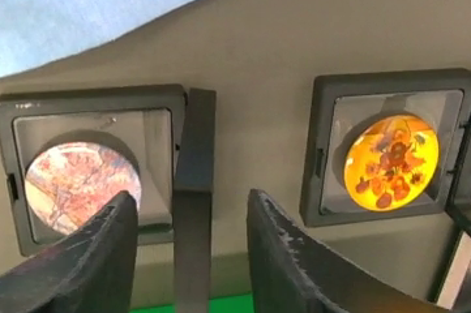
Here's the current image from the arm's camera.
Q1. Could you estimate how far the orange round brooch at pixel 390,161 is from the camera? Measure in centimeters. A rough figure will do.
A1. 21cm

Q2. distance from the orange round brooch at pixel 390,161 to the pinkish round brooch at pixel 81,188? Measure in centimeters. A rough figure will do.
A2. 13cm

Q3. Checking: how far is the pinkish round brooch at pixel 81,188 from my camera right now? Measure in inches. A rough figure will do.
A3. 8in

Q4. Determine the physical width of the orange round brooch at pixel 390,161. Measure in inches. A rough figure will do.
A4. 2in

